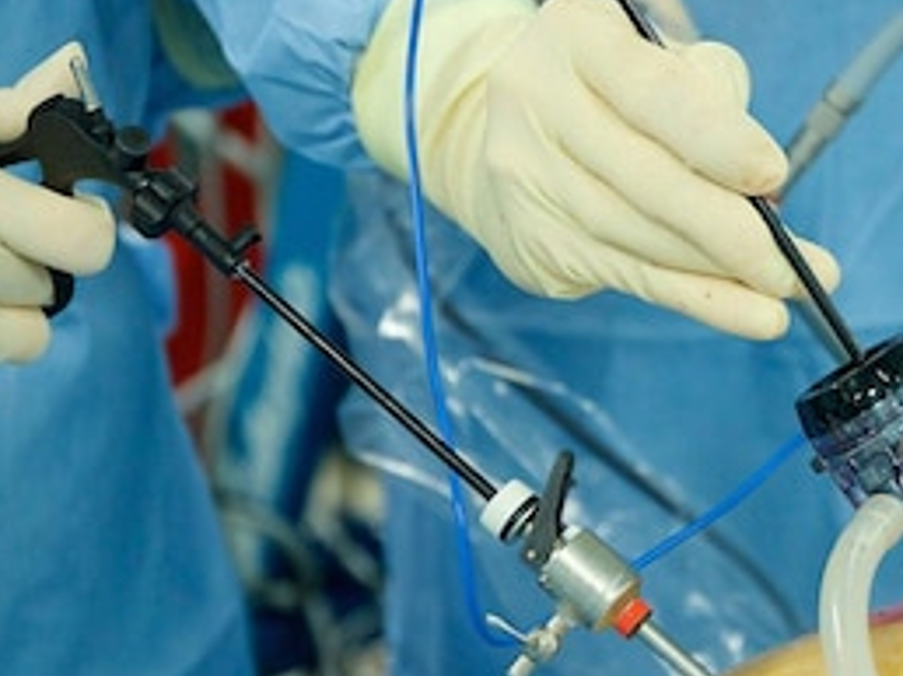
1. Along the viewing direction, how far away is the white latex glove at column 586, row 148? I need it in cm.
Looks like 119.7 centimeters.
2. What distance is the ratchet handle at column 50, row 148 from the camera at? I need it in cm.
The ratchet handle at column 50, row 148 sits about 121.5 centimeters away.
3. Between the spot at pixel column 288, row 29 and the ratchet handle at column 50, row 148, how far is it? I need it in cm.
Roughly 12.4 centimeters.
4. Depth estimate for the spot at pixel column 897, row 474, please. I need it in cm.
115.5 centimeters.
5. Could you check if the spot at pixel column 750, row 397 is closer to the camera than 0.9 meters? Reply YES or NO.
NO
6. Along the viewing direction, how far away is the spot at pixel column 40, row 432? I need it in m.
1.410 meters, roughly.
